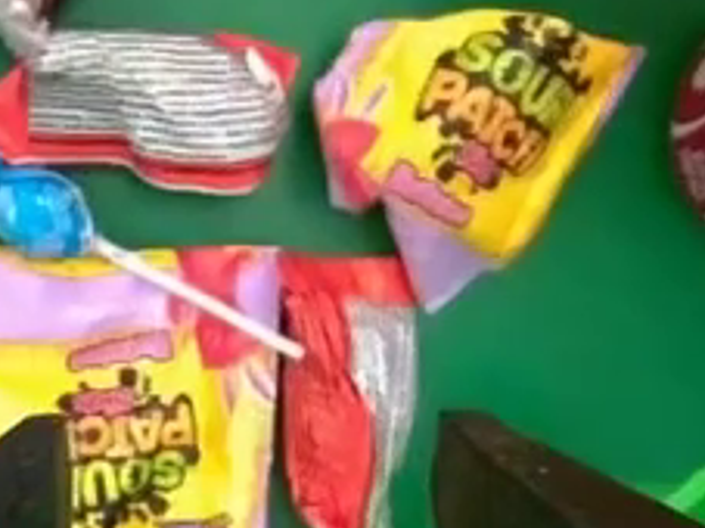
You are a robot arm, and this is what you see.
Input: Does the spot at pixel column 13, row 1 or the spot at pixel column 697, row 138 sit farther from the camera?
Output: the spot at pixel column 697, row 138
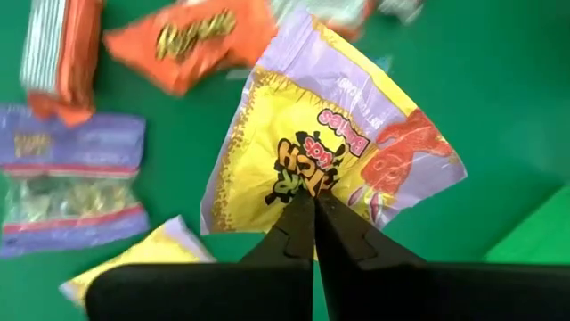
Input: Does the spot at pixel column 511, row 43 or the spot at pixel column 15, row 63 sit farther from the camera?
Output: the spot at pixel column 511, row 43
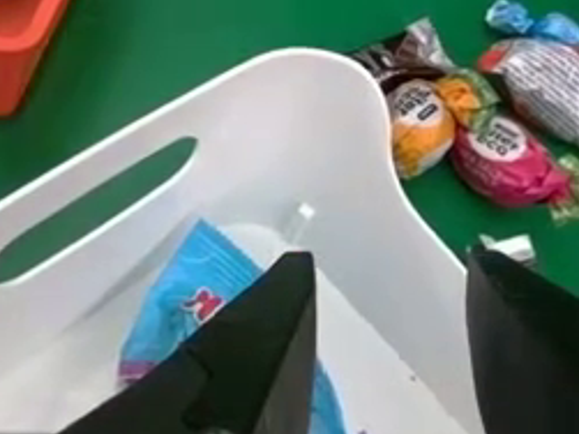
Input: Does the spot at pixel column 243, row 5 or the spot at pixel column 287, row 102 sit farther from the camera?
Output: the spot at pixel column 243, row 5
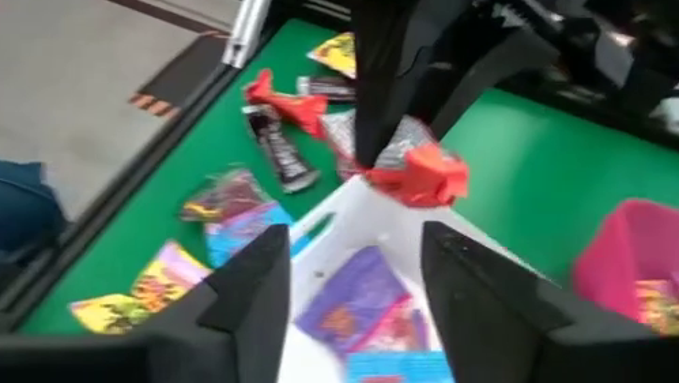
Input: Does the spot at pixel column 373, row 131 or the spot at pixel column 60, row 162 sit farther from the camera?
Output: the spot at pixel column 60, row 162
